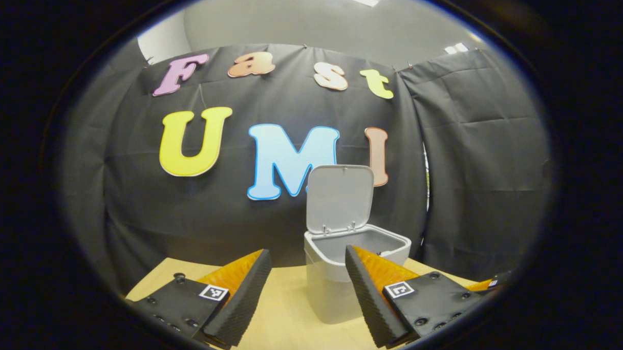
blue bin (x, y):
no blue bin visible
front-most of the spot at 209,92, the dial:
not in the image
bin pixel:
331,291
